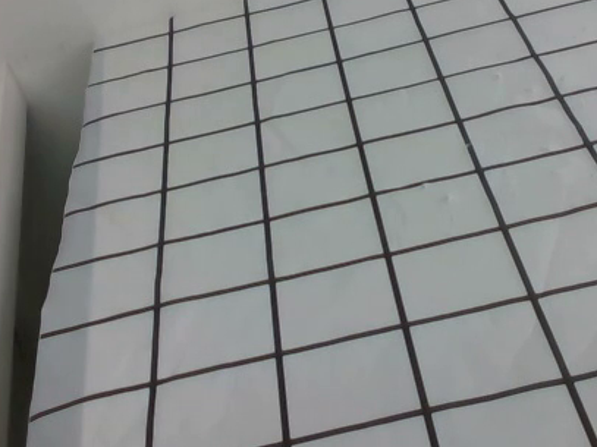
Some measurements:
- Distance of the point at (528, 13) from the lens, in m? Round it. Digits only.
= 0.48
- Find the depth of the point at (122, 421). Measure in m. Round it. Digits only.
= 0.33
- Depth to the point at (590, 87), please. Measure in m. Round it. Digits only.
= 0.42
